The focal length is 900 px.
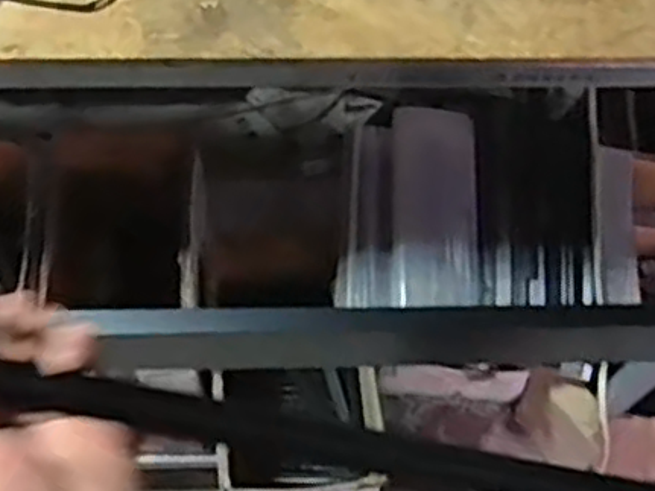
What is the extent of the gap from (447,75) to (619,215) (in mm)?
531

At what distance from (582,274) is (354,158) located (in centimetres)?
33.3

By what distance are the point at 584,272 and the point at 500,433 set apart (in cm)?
36.0

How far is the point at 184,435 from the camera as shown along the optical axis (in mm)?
1375

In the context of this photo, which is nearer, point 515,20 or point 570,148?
point 515,20

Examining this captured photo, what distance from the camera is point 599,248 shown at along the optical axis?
1.212 m

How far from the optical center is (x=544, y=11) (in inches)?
32.88

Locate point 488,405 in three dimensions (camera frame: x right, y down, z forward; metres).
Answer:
(0.248, 0.243, 1.436)

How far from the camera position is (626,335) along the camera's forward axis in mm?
750

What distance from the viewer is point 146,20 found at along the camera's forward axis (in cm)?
80.0

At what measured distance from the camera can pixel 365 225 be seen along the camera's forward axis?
119.1 centimetres

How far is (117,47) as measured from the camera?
780 mm

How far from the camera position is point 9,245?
1.322 metres

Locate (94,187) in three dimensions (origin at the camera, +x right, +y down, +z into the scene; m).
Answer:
(-0.351, -0.088, 1.342)

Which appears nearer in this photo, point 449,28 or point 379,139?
point 449,28

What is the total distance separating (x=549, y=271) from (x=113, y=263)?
2.057 feet

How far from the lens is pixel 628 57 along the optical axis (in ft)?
2.695

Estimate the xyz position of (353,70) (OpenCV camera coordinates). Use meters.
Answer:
(0.024, -0.160, 0.814)

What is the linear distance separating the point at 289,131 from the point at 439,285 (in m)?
0.688

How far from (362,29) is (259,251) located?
2.014 feet

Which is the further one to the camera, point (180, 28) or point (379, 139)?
point (379, 139)
